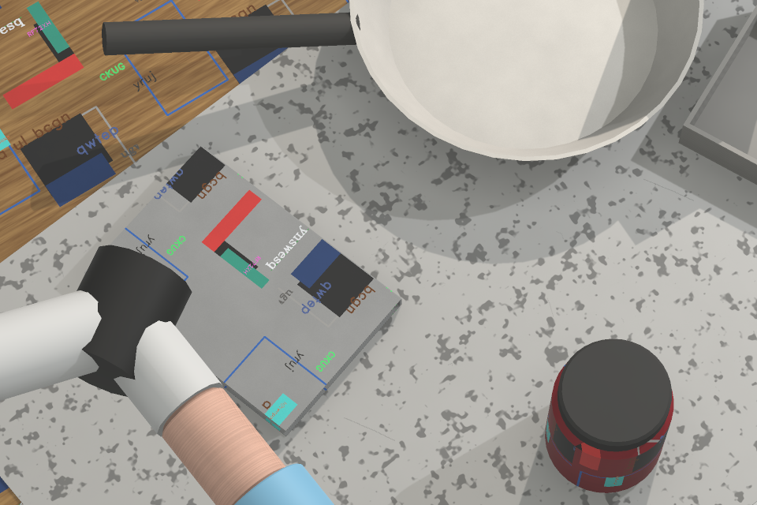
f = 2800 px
Q1. Tell me how far into the scene the jar @ (609,416) sits, measured from the camera. Measure in meters.
A1. approx. 1.73 meters

Q2. Please report the distance between the lens and the book @ (259,289). Measure in meters.
A2. approx. 1.85 meters

Q3. the depth at the point at (561,127) in meters?
A3. approx. 1.90 meters

